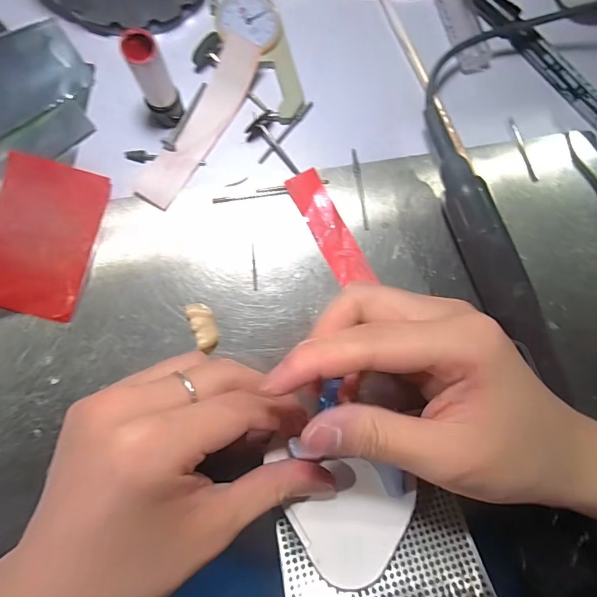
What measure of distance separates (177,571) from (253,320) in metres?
0.121

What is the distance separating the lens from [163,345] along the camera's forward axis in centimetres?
23.8

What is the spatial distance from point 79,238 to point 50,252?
0.66 inches

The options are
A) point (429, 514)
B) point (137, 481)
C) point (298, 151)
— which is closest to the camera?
point (137, 481)

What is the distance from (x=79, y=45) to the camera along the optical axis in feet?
0.795

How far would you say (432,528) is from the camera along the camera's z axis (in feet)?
0.718

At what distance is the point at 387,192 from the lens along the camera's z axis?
0.252 metres

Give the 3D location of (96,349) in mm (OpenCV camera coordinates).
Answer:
(-108, 27, 235)

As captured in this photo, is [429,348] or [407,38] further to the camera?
[407,38]

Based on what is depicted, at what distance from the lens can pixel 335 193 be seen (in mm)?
247

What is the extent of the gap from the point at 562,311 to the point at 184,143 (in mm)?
251

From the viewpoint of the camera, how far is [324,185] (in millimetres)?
247

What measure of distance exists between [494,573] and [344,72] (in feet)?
0.982

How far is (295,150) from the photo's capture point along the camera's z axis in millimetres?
248

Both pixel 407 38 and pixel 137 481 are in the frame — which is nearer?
pixel 137 481

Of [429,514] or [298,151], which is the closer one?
[429,514]

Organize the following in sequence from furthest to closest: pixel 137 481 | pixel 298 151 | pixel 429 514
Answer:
pixel 298 151 → pixel 429 514 → pixel 137 481

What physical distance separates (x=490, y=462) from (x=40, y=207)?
25.6 cm

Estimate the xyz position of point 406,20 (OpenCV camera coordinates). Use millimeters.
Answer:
(69, -176, 254)

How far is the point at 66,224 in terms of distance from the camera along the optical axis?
0.237 metres

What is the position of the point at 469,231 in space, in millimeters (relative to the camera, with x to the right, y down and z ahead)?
(98, -39, 231)

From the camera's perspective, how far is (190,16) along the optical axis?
0.249 metres

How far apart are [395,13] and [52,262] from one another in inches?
9.90
